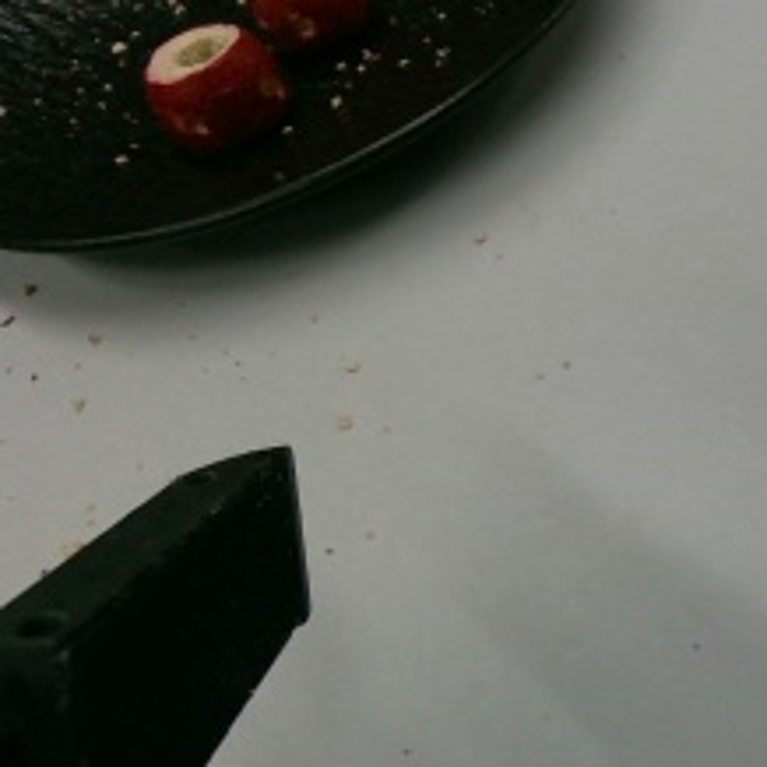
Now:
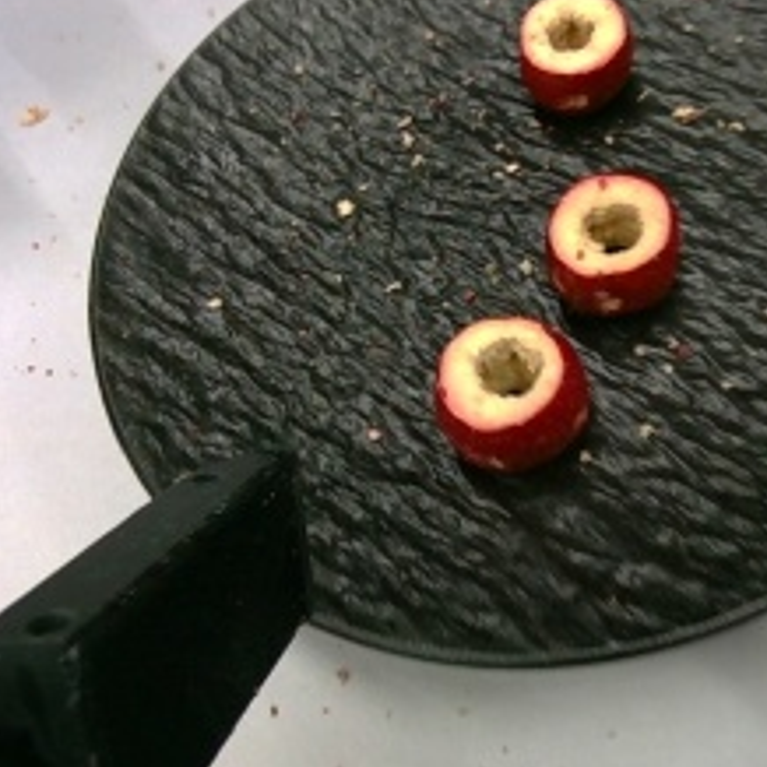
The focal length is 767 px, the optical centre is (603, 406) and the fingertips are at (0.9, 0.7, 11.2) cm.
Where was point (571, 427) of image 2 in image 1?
[259, 90]
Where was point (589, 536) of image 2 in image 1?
[281, 164]
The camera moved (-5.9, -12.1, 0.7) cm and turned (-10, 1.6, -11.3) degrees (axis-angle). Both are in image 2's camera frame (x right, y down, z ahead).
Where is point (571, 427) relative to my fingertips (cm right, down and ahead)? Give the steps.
Same point in image 1: (259, 90)
Lens distortion: small
With the camera's turn undone = (259, 90) rotated by (10, -1.6, 11.3) degrees = (287, -159)
Disparity in y = -159 − 427 = -586 px
Pixels from centre = -159 − 406 = -565 px
Depth = (focal length × move down − pixels from centre × move ahead) ÷ disparity = (767 × (-12.1) − (-565) × 0.7) ÷ (-586) = (-9280.7 − (-395.5)) ÷ (-586) = -8885.2 ÷ (-586) = 15.2 cm
Right of the camera = (x − centre x) × depth ÷ focal length = (571 − 603) × 15.2 ÷ 767 = -0.6 cm
Down from the camera = (y − centre y) × depth ÷ focal length = (427 − 406) × 15.2 ÷ 767 = 0.4 cm
Offset = (right, down, depth) − fingertips = (-0.6, 0.4, 15.2) − (0.9, 0.7, 11.2) = (-1.5, -0.3, 4.0) cm
Between the fingers? no
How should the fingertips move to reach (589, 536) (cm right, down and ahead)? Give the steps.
Same point in image 1: (281, 164)
Lens distortion: small
With the camera's turn undone = (281, 164) rotated by (10, -1.6, 11.3) degrees = (300, -65)
Disparity in y = -65 − 536 = -601 px
Pixels from centre = -65 − 406 = -471 px
Depth = (focal length × move down − pixels from centre × move ahead) ÷ disparity = (767 × (-12.1) − (-471) × 0.7) ÷ (-601) = (-9280.7 − (-329.7)) ÷ (-601) = -8951 ÷ (-601) = 14.9 cm
Right of the camera = (x − centre x) × depth ÷ focal length = (589 − 603) × 14.9 ÷ 767 = -0.3 cm
Down from the camera = (y − centre y) × depth ÷ focal length = (536 − 406) × 14.9 ÷ 767 = 2.5 cm
Offset = (right, down, depth) − fingertips = (-0.3, 2.5, 14.9) − (0.9, 0.7, 11.2) = (-1.2, 1.8, 3.7) cm
Between the fingers? no
